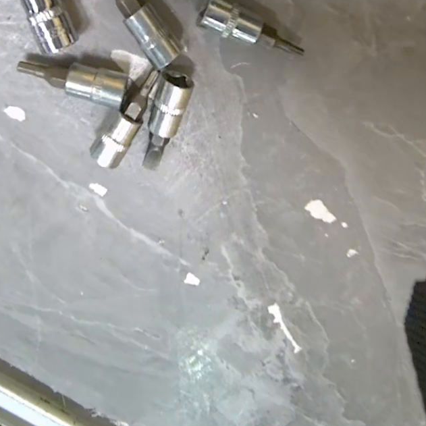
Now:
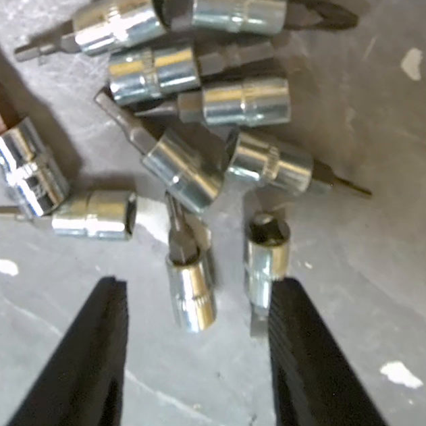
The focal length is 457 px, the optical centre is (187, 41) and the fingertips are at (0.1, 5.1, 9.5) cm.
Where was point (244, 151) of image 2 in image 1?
[214, 8]
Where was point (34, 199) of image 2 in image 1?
[50, 39]
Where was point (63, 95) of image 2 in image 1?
out of view
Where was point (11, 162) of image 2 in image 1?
[34, 7]
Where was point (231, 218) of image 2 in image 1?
[198, 73]
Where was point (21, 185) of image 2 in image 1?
[41, 26]
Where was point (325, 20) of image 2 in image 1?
out of view
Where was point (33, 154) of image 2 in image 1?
[51, 4]
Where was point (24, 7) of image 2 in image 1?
out of view
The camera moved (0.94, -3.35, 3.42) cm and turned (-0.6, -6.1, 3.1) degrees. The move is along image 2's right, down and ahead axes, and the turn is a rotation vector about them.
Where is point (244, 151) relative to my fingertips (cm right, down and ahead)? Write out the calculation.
Match in image 1: (214, 8)
Lens distortion: small
With the camera's turn undone = (214, 8) rotated by (0.6, 6.1, -3.1) degrees = (261, 0)
Shift in y = 0 - 151 = -151 px
Pixels from centre = 0 - 41 = -41 px
Depth = (focal length * move down - pixels from centre * move ahead) / shift = (457 * (-3.35) - (-41) * 3.42) / (-151) = (-1530.95 - (-140.22)) / (-151) = -1390.73 / (-151) = 9.2 cm
Right of the camera = (x - centre x) * depth / focal length = (244 - 187) * 9.2 / 457 = 1.1 cm
Down from the camera = (y - centre y) * depth / focal length = (151 - 41) * 9.2 / 457 = 2.2 cm
From the fingertips = (right, down, depth) - fingertips = (1.1, 2.2, 9.2) - (0.1, 5.1, 9.5) = (1.0, -2.9, -0.3) cm
If I closed now, would that point be between the fingertips? no
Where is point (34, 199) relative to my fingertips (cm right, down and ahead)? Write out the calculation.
Match in image 1: (50, 39)
Lens distortion: small
With the camera's turn undone = (50, 39) rotated by (0.6, 6.1, -3.1) degrees = (102, 40)
Shift in y = 40 - 199 = -159 px
Pixels from centre = 40 - 41 = -1 px
Depth = (focal length * move down - pixels from centre * move ahead) / shift = (457 * (-3.35) - (-1) * 3.42) / (-159) = (-1530.95 - (-3.42)) / (-159) = -1527.53 / (-159) = 9.6 cm
Right of the camera ~ -3.2 cm
Down from the camera ~ 3.1 cm
From the fingertips = (right, down, depth) - fingertips = (-3.2, 3.1, 9.6) - (0.1, 5.1, 9.5) = (-3.3, -2.0, 0.1) cm
If I closed now, would that point be between the fingertips? maybe
